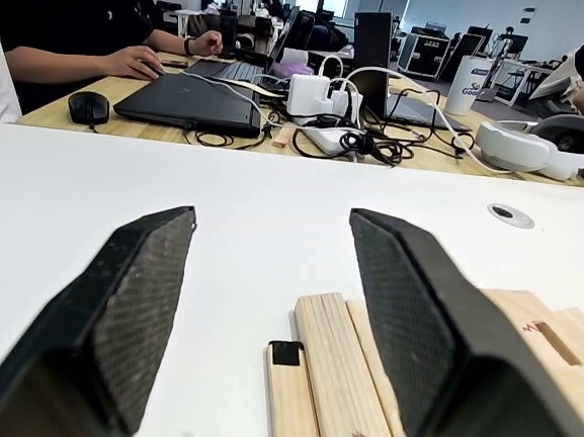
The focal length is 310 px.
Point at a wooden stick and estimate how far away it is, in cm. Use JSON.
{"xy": [346, 401], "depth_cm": 17.2}
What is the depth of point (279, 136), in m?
0.584
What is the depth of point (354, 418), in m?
0.165
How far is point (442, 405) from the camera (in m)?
0.054
